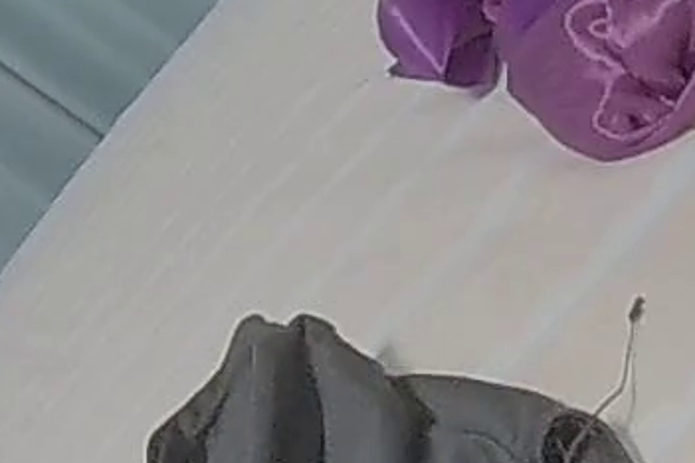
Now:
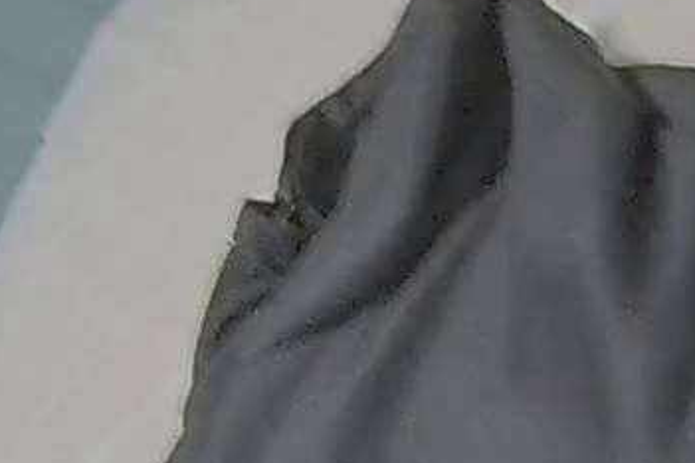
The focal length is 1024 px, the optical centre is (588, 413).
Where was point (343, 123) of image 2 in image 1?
[195, 433]
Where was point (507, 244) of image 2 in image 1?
out of view
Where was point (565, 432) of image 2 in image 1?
out of view
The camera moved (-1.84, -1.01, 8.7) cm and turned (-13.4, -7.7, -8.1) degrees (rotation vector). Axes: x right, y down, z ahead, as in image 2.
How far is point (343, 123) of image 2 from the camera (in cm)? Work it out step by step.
Same point in image 1: (195, 433)
Lens distortion: too large to triangulate
Depth by eye ≈ 33.4 cm
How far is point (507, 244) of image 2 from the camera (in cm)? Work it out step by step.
Same point in image 1: out of view, so can't triangulate
Depth by eye ≈ 23.9 cm
